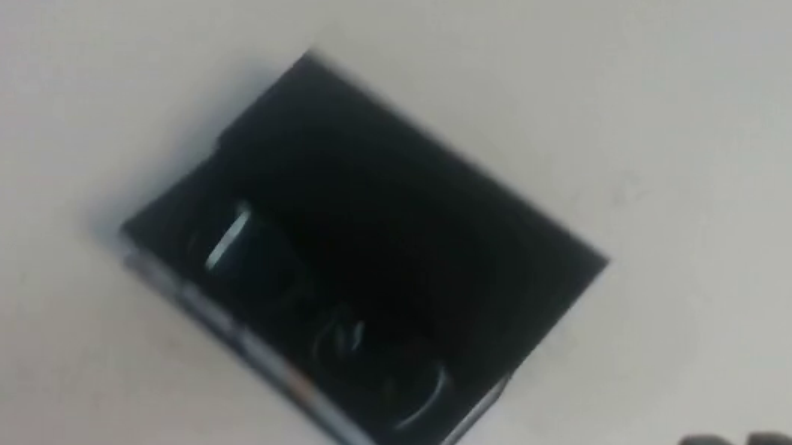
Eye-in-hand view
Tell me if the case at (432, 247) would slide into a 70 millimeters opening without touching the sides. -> No
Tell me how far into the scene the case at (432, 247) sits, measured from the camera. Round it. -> Roughly 15 inches
